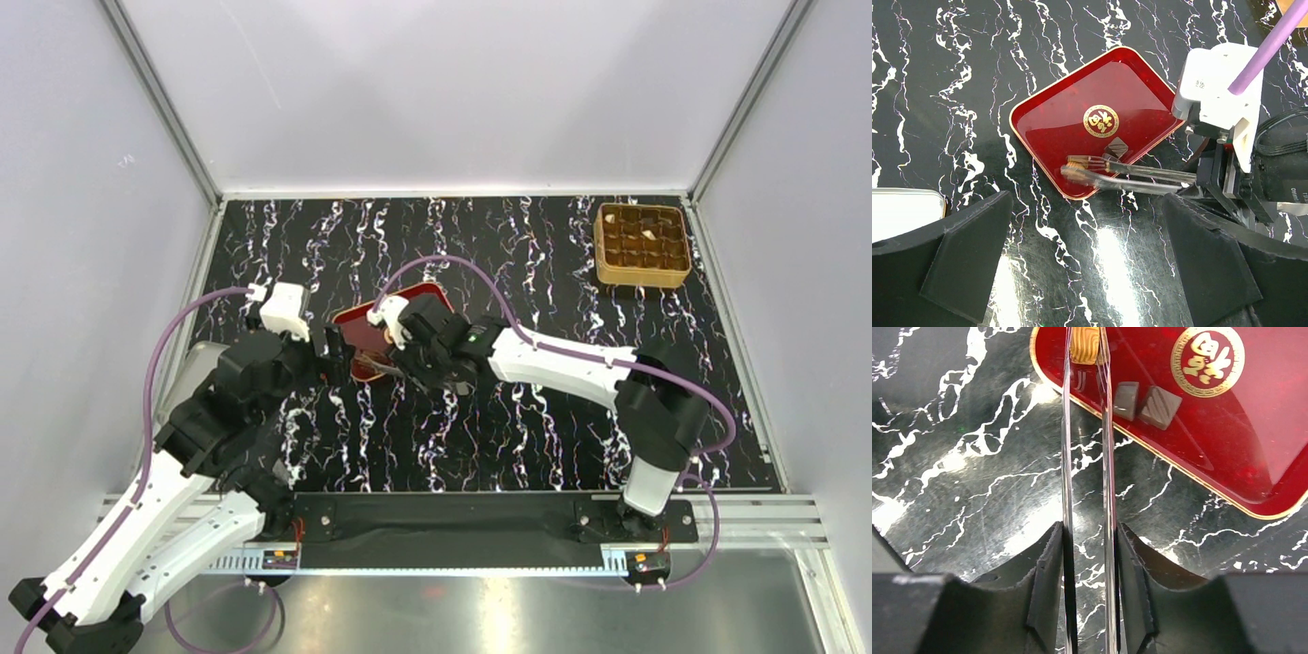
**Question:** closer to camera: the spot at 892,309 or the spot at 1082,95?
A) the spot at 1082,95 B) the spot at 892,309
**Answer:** B

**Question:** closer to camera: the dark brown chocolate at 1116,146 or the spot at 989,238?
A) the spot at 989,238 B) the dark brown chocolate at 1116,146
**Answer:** A

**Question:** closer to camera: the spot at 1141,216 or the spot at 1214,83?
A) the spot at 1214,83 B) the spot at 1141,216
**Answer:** A

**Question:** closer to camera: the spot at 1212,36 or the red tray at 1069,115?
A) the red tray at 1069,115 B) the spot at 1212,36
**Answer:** A

